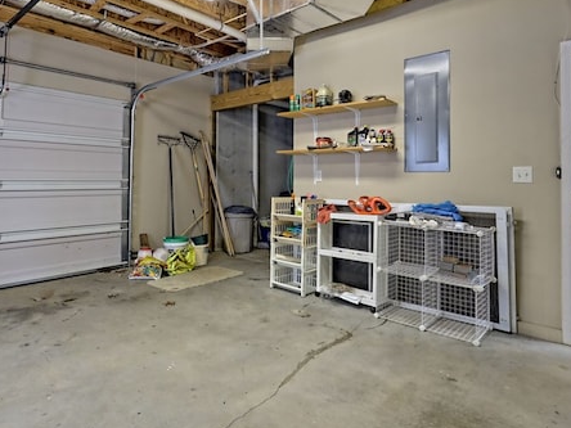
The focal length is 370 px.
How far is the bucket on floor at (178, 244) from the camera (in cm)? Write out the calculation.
Endpoints: (163, 245), (189, 240)
Real span ≈ 35.7 cm
Span in pixels = sqrt((189 - 163)^2 + (245 - 240)^2) = 26 px
Depth = focal length * real span / span in pixels = 370 * 35.7 / 26 = 508.0 cm
